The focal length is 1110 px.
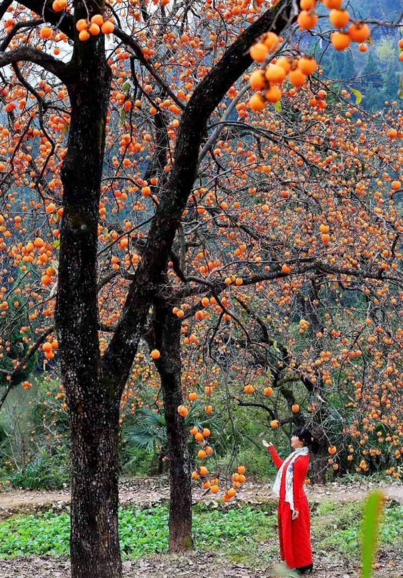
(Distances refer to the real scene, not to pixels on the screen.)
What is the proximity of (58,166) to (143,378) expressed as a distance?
10.3 metres

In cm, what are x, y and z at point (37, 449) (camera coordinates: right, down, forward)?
(-357, 349, 2425)

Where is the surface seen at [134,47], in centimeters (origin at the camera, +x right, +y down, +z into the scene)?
(-40, -144, 662)

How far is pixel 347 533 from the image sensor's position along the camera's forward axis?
12.0 metres

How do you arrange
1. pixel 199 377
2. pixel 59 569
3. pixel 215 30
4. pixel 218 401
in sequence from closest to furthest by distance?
1. pixel 215 30
2. pixel 59 569
3. pixel 199 377
4. pixel 218 401

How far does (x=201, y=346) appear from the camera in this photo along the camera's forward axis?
9117mm

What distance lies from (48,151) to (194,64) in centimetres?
187

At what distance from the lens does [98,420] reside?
629 cm

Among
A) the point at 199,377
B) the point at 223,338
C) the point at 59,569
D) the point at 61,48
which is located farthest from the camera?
the point at 199,377

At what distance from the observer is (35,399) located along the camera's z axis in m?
26.0

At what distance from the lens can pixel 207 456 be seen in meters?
20.0

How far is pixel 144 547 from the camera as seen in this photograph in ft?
40.5

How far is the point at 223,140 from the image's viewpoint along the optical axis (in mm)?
12109

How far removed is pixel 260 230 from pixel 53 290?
5.09 meters

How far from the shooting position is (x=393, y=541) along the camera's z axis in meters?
11.5

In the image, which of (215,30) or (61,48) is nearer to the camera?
(61,48)

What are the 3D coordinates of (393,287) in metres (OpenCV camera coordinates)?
(3.39, -0.03, 19.69)

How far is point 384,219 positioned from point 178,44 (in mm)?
2434

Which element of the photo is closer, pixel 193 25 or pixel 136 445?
pixel 193 25

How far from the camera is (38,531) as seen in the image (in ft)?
46.8

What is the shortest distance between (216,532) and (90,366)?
23.6 ft

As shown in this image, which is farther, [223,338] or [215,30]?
[223,338]

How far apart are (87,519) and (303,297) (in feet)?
41.7
